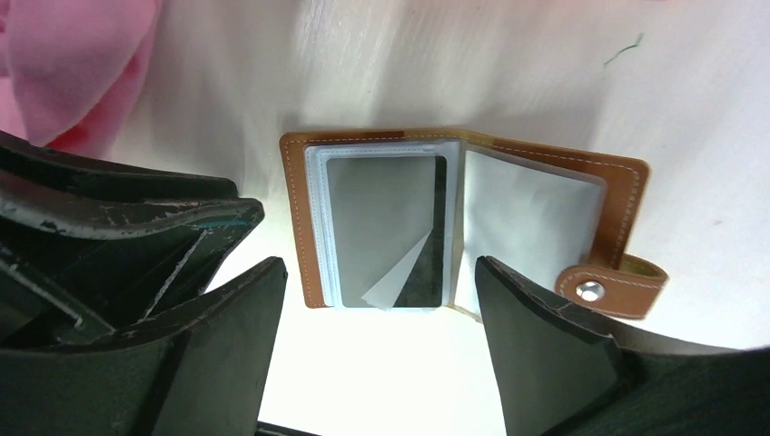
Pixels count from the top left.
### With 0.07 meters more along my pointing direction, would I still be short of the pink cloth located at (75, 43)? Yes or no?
No

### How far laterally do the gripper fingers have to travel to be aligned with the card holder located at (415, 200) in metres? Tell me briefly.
About 0.017 meters to the right, I think.

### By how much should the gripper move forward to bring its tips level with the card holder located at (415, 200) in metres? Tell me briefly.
Approx. 0.041 meters.

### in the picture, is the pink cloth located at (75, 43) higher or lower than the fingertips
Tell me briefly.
The pink cloth located at (75, 43) is higher in the picture.

